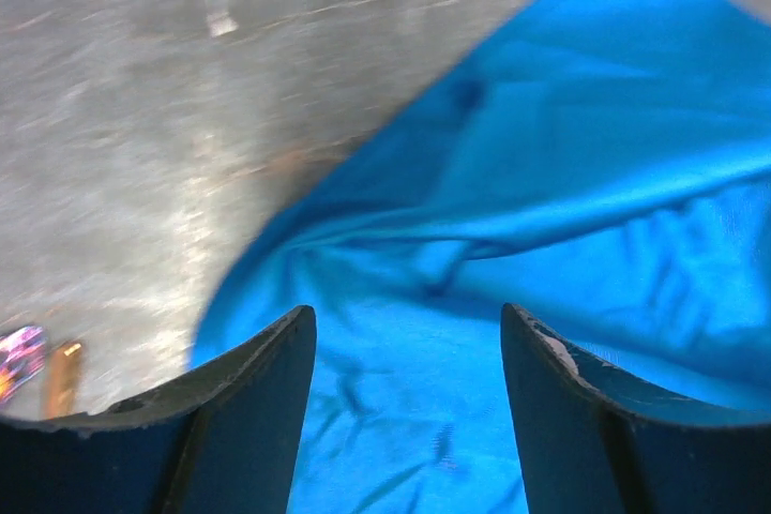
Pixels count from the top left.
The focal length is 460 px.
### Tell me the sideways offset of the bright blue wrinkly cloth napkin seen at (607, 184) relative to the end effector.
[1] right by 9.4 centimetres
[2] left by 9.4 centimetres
[1] right by 9.4 centimetres

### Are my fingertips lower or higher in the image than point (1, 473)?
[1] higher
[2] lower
[1] higher

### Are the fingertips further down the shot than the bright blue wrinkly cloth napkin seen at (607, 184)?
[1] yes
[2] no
[1] yes

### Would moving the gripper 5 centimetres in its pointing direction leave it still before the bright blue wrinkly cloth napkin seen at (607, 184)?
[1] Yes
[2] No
[1] Yes

